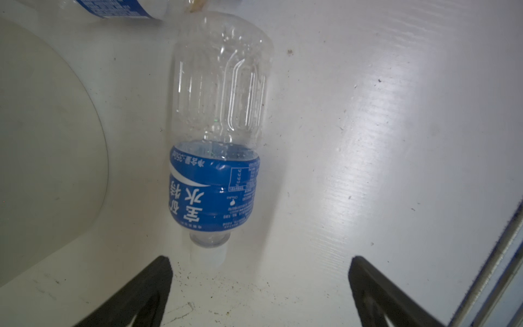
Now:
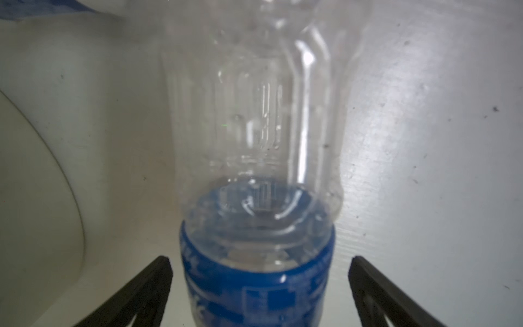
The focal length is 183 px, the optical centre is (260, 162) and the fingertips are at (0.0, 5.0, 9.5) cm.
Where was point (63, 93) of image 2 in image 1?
[113, 69]
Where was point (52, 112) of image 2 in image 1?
[103, 82]
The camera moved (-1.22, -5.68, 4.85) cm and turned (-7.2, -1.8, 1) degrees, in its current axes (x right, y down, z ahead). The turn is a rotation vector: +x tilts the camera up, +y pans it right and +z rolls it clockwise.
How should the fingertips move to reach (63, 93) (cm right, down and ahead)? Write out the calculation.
Match in image 1: (113, 69)
Lens distortion: small, but non-square pixels can throw off triangulation
Depth: about 10.4 cm
Right of the camera: about -11.3 cm
Down from the camera: about -3.7 cm
From the fingertips = (right, down, depth) - fingertips = (-11.3, -3.7, 10.4) - (0.0, 5.0, 9.5) = (-11.3, -8.7, 0.9) cm
Between the fingers? no
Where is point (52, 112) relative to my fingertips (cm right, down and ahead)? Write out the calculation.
Match in image 1: (103, 82)
Lens distortion: small, but non-square pixels can throw off triangulation
Depth: about 10.8 cm
Right of the camera: about -12.3 cm
Down from the camera: about -2.8 cm
From the fingertips = (right, down, depth) - fingertips = (-12.3, -2.8, 10.8) - (0.0, 5.0, 9.5) = (-12.3, -7.8, 1.3) cm
Between the fingers? no
